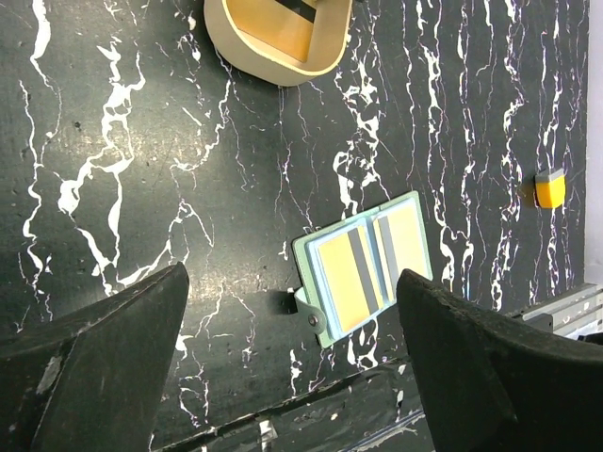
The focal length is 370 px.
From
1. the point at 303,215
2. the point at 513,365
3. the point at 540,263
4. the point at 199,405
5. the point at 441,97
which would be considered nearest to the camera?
the point at 513,365

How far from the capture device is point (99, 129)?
23.4cm

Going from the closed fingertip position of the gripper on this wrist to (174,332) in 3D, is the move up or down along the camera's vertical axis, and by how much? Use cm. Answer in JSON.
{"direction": "down", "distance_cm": 1.9}

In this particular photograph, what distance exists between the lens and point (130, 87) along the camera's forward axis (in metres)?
0.242

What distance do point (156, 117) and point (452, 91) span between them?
1.086 feet

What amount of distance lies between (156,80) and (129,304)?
19.9 centimetres

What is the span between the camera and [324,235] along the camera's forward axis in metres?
0.323

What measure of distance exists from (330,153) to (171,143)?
139 millimetres

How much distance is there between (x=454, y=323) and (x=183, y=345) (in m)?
0.222

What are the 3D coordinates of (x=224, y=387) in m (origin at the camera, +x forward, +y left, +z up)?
(0.289, 0.055, -0.125)

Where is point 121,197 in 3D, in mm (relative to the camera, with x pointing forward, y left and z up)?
(243, 115, 21)

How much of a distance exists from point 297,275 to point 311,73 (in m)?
0.161

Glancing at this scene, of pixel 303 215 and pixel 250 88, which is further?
pixel 303 215

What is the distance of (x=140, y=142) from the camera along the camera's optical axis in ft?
0.812

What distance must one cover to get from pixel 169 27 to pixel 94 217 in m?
0.139

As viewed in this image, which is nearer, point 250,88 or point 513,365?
point 513,365

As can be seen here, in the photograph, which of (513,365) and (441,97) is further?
(441,97)

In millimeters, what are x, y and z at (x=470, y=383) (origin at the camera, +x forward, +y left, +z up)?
(86, -41, -36)

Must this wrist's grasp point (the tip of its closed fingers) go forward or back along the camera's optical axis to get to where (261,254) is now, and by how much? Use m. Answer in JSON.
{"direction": "forward", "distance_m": 0.151}

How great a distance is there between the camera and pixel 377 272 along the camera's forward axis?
35.5 cm

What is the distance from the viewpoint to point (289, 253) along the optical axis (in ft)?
1.030

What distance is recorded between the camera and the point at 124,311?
0.097 meters

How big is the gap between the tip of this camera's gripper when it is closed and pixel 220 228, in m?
0.143

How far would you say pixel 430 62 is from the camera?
1.299ft

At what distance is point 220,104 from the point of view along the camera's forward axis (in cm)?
27.5

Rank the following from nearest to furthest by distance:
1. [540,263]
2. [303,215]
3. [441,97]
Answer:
1. [303,215]
2. [441,97]
3. [540,263]

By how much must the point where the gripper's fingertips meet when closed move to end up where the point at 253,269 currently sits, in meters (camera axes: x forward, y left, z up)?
(0.148, 0.031, -0.014)
